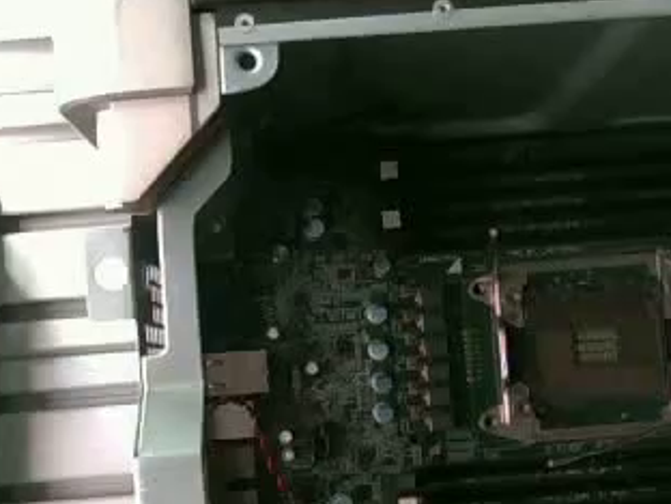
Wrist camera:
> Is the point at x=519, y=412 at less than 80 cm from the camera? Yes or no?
yes
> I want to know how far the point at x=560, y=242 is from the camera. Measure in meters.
0.361
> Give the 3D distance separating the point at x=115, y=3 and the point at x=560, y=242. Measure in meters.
0.216
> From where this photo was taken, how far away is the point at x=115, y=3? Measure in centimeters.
21.6
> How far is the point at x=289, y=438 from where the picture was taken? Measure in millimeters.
338
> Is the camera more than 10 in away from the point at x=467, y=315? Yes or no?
yes
